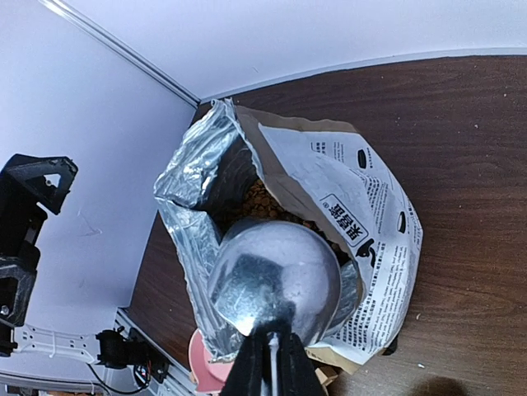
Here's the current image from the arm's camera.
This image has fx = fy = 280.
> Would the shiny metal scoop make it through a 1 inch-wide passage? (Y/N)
N
